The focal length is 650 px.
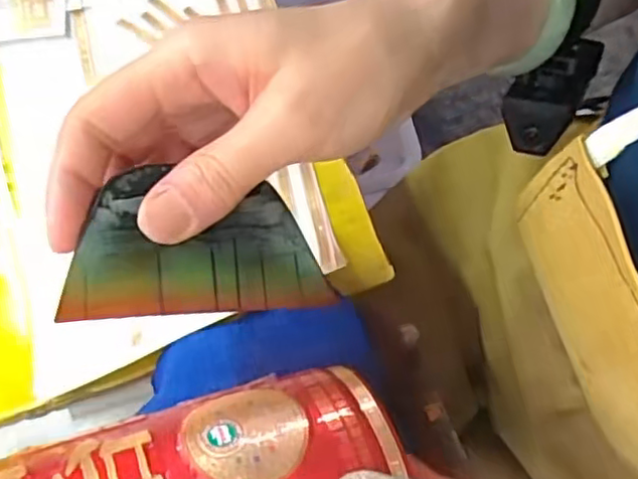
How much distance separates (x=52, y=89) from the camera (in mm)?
376

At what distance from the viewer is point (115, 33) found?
0.392 m

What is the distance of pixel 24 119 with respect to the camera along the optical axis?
368 mm

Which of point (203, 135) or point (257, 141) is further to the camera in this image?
point (203, 135)

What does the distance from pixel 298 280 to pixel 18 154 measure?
0.706 feet

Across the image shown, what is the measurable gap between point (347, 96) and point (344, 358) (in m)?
0.127

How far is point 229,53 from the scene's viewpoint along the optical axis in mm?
210

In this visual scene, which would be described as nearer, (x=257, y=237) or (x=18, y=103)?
(x=257, y=237)

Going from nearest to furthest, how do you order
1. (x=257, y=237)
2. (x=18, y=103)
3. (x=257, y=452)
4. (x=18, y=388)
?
(x=257, y=452) < (x=257, y=237) < (x=18, y=388) < (x=18, y=103)

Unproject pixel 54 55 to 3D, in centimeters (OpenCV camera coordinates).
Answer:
(-15.7, -10.9, 38.5)

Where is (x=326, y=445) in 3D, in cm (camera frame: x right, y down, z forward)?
(0.2, 6.4, 20.2)

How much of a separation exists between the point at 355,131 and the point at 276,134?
0.089 ft

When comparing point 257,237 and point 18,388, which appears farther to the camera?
point 18,388

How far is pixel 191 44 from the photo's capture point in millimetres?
211

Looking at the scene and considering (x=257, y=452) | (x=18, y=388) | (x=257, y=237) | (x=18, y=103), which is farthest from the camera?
(x=18, y=103)

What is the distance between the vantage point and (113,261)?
0.211 meters

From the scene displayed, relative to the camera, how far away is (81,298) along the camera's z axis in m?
0.203

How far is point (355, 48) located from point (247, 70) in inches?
1.41

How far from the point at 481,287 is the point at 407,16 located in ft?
0.743

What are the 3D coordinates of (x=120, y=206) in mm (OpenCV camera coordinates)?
(-67, -11, 219)

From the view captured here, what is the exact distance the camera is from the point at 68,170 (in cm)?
21.2

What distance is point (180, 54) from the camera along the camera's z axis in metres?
0.210

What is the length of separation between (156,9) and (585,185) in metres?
0.305
